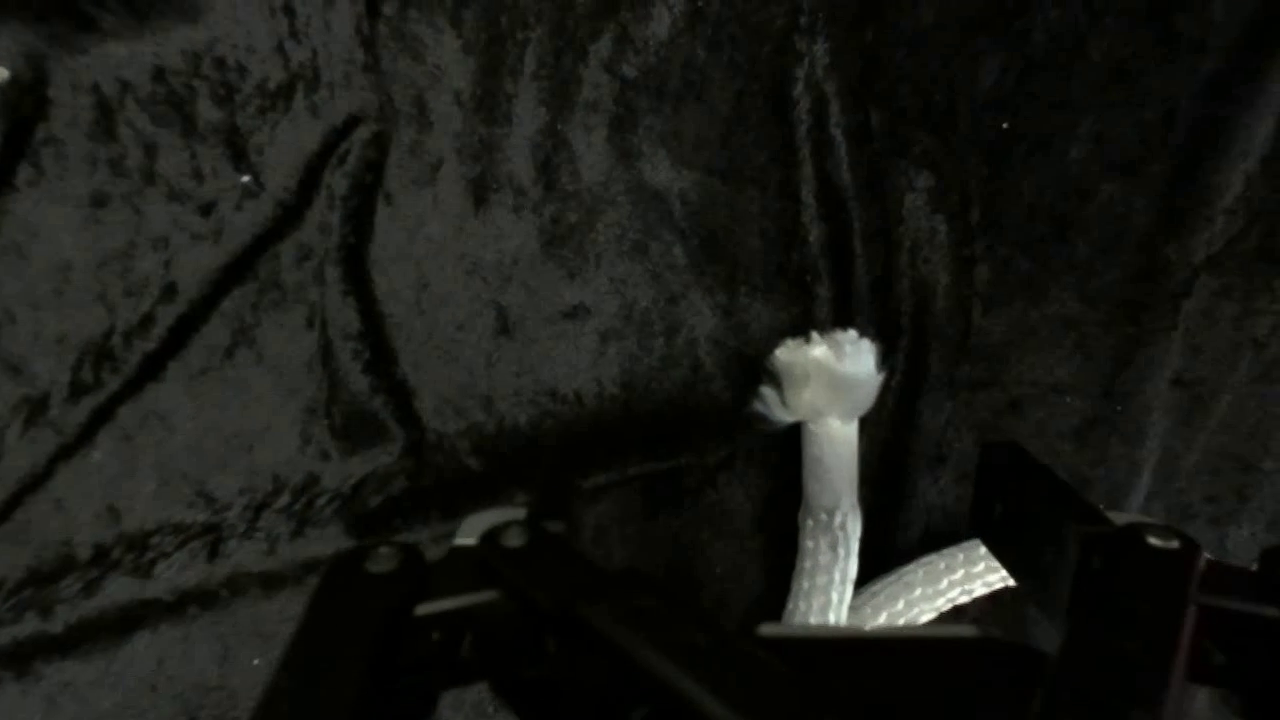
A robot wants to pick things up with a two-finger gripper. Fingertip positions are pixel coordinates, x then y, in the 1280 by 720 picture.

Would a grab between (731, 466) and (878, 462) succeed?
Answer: Yes

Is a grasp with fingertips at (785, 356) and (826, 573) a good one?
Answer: No

